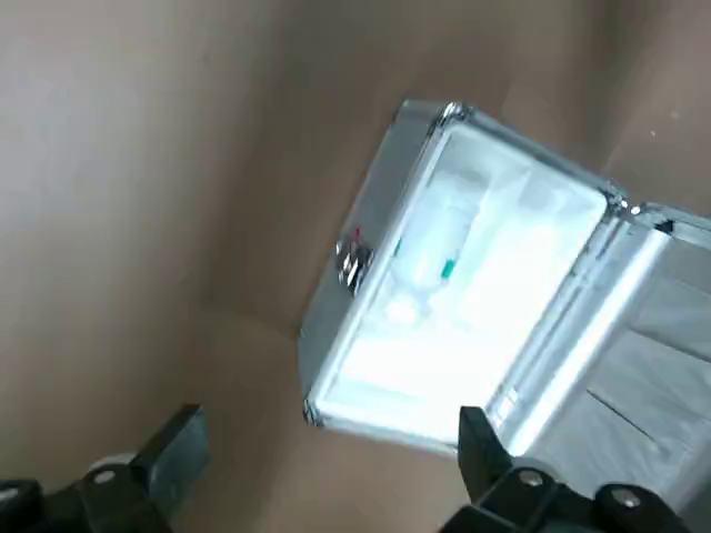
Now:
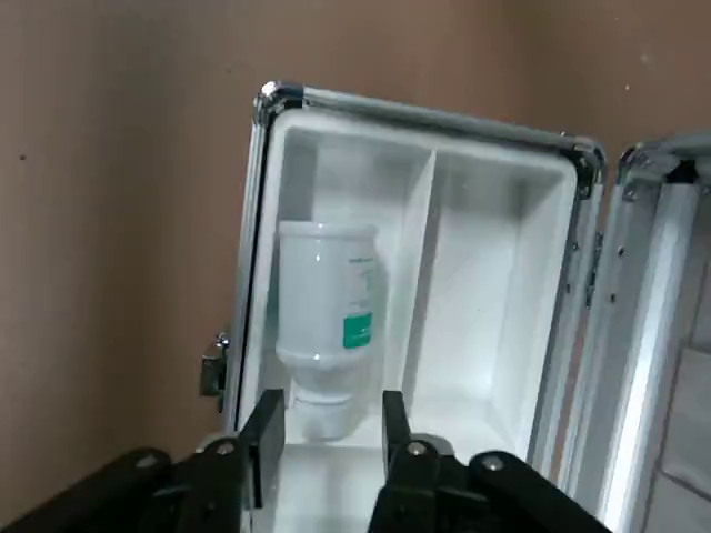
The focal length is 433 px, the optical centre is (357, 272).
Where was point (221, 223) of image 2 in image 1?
[337, 154]
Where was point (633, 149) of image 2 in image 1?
[644, 205]
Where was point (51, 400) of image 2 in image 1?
[176, 253]
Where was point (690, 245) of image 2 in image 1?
[651, 270]
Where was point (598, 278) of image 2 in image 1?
[593, 274]
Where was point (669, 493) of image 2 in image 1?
[585, 401]
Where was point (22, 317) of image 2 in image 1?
[170, 185]
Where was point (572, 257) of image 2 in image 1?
[583, 257]
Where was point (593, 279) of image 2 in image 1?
[590, 274]
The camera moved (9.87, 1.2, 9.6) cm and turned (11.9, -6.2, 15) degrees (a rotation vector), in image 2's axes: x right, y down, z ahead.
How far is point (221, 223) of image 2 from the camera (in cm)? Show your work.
Same point in image 1: (337, 154)
Lens distortion: small
Corrected for the turn = (337, 154) rotated by (-11.9, 6.2, -15) degrees = (366, 249)
Parallax in x = 366 - 221 = 145 px
Pixels from centre = 366 - 357 = 9 px
Depth = (focal length × move right - pixels from centre × move ahead) / parallax = (433 × 9.87 - 9 × 9.6) / 145 = (4273.71 - 86.4) / 145 = 4187.31 / 145 = 28.9 cm
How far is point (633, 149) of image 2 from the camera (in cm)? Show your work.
Same point in image 1: (644, 205)
Lens distortion: small
Corrected for the turn = (644, 205) rotated by (-11.9, 6.2, -15) degrees = (689, 211)
Parallax in y = 211 - 149 = 62 px
Pixels from centre = 211 - 272 = -61 px
Depth = (focal length × move down - pixels from centre × move ahead) / parallax = (433 × 1.2 - (-61) × 9.6) / 62 = (519.6 - (-585.6)) / 62 = 1105.2 / 62 = 17.8 cm
